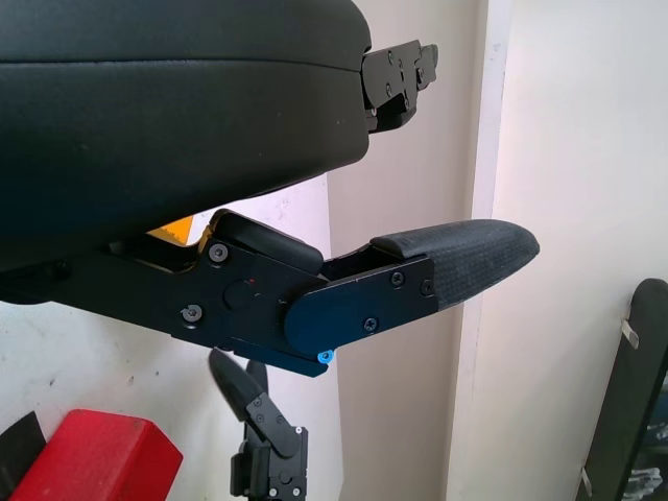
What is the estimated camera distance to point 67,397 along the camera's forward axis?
215mm

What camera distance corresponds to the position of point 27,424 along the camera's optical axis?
0.646 ft

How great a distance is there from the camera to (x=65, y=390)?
0.214m

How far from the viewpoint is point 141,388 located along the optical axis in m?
0.263

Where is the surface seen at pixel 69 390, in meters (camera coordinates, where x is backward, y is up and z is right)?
(-0.216, -0.076, -0.140)

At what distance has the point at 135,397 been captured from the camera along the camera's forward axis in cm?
25.8

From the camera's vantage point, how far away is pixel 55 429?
0.689 ft

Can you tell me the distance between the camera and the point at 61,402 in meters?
0.212

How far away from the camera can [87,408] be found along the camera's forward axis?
226 mm

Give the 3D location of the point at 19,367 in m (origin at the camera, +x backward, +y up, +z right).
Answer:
(-0.192, -0.057, -0.149)

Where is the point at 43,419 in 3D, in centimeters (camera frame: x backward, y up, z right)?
(-20.4, -8.6, -14.5)

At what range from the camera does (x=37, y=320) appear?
200mm
